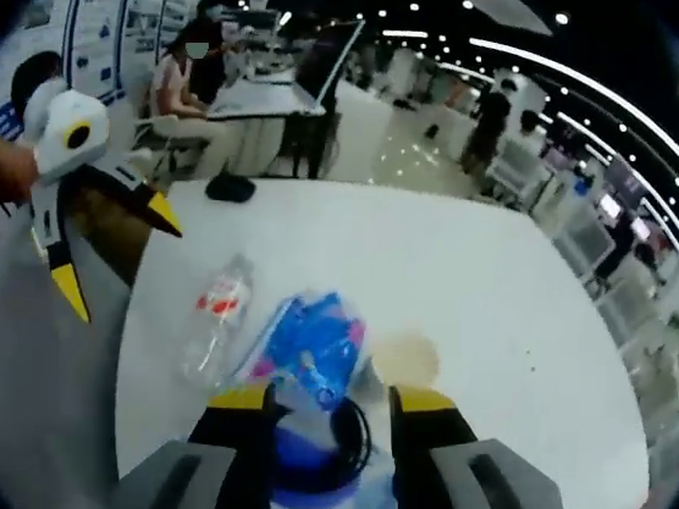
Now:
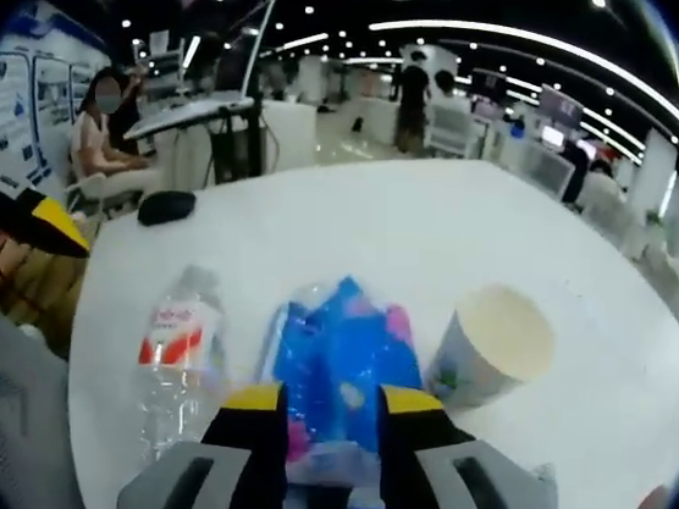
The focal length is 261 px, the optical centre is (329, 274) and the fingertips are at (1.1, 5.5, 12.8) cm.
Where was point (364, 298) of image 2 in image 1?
[340, 308]
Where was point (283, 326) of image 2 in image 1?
[287, 309]
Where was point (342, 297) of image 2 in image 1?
[326, 303]
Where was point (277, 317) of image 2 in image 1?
[284, 303]
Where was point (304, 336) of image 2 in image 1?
[295, 319]
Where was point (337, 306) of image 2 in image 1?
[320, 308]
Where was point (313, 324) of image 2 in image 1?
[305, 312]
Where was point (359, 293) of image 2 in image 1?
[338, 304]
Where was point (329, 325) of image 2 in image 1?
[310, 316]
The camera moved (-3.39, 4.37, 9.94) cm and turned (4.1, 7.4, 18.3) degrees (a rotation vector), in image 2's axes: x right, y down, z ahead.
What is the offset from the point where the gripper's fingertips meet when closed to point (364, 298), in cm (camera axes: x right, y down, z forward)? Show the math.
Same point in image 1: (340, 308)
Lens distortion: small
With the camera's turn undone = (340, 308) rotated by (-4.1, -7.4, -18.3) degrees = (320, 327)
Disparity in x = 320 − 364 = -44 px
Pixels from centre = 320 − 329 = -9 px
Depth = (focal length × move right − pixels from centre × move ahead) / disparity = (261 × (-3.39) − (-9) × 9.94) / (-44) = (-884.79 − (-89.46)) / (-44) = -795.33 / (-44) = 18.1 cm
Right of the camera = (x − centre x) × depth / focal length = (364 − 329) × 18.1 / 261 = 2.4 cm
Down from the camera = (y − centre y) × depth / focal length = (298 − 274) × 18.1 / 261 = 1.7 cm
Offset = (right, down, depth) − fingertips = (2.4, 1.7, 18.1) − (1.1, 5.5, 12.8) = (1.3, -3.8, 5.3) cm
Is that point where the fingertips would close? no
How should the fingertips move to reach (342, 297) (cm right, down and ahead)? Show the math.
Same point in image 1: (326, 303)
Lens distortion: small
With the camera's turn undone = (326, 303) rotated by (-4.1, -7.4, -18.3) degrees = (305, 327)
Disparity in x = 305 − 342 = -37 px
Pixels from centre = 305 − 329 = -24 px
Depth = (focal length × move right − pixels from centre × move ahead) / disparity = (261 × (-3.39) − (-24) × 9.94) / (-37) = (-884.79 − (-238.56)) / (-37) = -646.23 / (-37) = 17.5 cm
Right of the camera = (x − centre x) × depth / focal length = (342 − 329) × 17.5 / 261 = 0.9 cm
Down from the camera = (y − centre y) × depth / focal length = (297 − 274) × 17.5 / 261 = 1.5 cm
Offset = (right, down, depth) − fingertips = (0.9, 1.5, 17.5) − (1.1, 5.5, 12.8) = (-0.2, -4.0, 4.7) cm
Is that point where the fingertips would close? no
